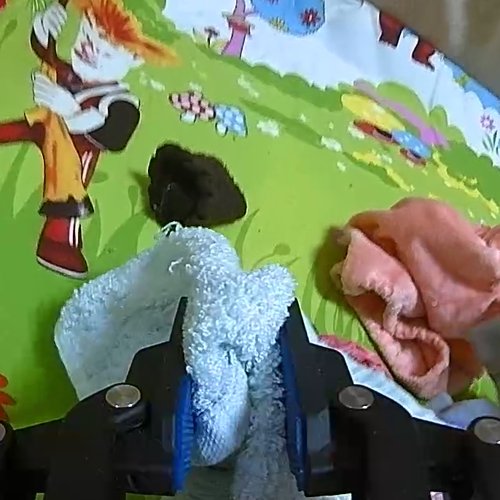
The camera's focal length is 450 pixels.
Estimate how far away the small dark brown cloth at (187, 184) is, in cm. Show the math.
Real span ~ 5.2 cm
Edges: (148, 184), (238, 186)
Apparent span = sqrt((238 - 148)**2 + (186 - 184)**2) = 90 px
Depth = focal length * real span / apparent span = 450 * 5.2 / 90 = 26.0 cm
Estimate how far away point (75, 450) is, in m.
0.06
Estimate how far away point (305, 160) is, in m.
0.35
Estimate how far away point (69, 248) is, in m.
0.21
